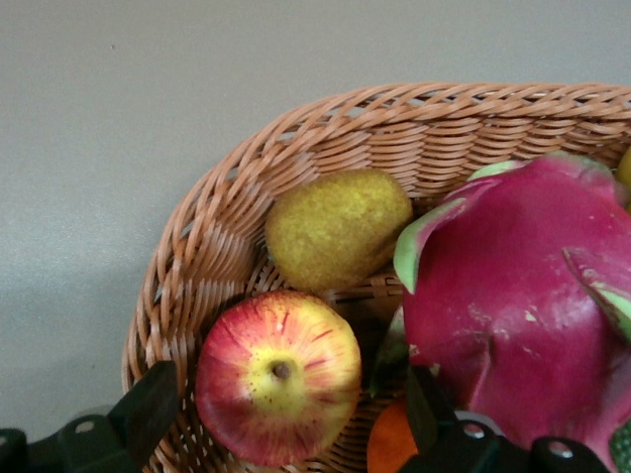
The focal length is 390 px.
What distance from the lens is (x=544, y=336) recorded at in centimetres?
12.1

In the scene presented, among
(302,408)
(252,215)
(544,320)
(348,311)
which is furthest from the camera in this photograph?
(348,311)

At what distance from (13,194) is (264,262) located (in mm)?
144

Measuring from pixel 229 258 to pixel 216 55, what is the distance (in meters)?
0.12

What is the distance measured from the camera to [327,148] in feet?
0.57

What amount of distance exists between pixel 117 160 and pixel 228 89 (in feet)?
0.24

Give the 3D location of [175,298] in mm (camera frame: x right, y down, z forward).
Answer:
(-56, 25, 156)

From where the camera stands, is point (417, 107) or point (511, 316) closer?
point (511, 316)

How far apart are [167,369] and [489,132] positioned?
0.17m

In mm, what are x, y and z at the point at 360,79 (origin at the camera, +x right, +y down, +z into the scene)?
(27, -92, 229)

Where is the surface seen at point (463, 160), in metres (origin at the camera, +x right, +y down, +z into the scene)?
(0.076, -0.039, 0.199)

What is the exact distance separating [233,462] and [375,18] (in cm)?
25.2

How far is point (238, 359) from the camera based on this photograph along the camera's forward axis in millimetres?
156

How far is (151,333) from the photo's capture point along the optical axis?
0.15 metres

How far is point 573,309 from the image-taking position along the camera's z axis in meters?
0.12

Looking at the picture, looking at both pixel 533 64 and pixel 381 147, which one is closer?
pixel 381 147

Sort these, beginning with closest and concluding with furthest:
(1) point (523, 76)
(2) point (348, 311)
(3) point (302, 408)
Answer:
(3) point (302, 408) → (2) point (348, 311) → (1) point (523, 76)

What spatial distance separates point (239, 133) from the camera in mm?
224

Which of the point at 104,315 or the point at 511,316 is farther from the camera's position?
the point at 104,315

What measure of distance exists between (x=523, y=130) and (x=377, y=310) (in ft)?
0.38

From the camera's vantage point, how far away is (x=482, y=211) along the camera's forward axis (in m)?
0.14

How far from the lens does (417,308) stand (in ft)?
0.48

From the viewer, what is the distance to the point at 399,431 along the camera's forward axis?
182mm
